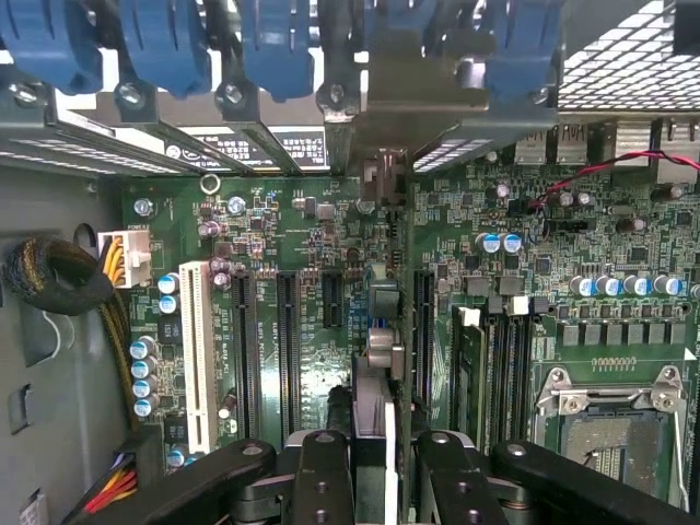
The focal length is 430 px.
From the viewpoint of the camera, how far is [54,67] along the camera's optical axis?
7.3 cm

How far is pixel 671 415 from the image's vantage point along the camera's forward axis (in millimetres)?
210

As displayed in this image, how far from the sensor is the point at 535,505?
9.2 centimetres

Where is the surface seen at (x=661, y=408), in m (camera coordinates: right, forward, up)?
(0.150, 0.205, -0.068)

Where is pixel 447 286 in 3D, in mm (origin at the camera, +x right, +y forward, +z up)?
(46, 200, -9)

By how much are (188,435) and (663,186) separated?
0.810 feet

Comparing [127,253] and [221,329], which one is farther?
[221,329]

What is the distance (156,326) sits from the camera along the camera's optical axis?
0.199 meters

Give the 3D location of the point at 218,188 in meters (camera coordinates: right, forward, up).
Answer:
(-0.058, 0.191, 0.035)

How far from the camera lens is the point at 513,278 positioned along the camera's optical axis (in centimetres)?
19.7

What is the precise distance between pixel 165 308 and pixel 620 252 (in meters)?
0.211

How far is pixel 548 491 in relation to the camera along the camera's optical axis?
0.087 metres

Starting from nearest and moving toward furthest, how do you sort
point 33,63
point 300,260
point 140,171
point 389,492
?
point 33,63 → point 389,492 → point 140,171 → point 300,260

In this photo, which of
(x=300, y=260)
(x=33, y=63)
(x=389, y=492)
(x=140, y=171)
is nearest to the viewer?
(x=33, y=63)

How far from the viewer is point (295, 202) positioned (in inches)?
7.65

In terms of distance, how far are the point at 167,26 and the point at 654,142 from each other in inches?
7.14

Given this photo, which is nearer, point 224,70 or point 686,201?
point 224,70

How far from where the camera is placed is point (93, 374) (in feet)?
0.595

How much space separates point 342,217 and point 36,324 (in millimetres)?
124

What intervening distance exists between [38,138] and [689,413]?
0.931ft

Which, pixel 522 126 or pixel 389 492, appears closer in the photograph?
pixel 522 126

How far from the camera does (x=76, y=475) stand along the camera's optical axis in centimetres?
16.9
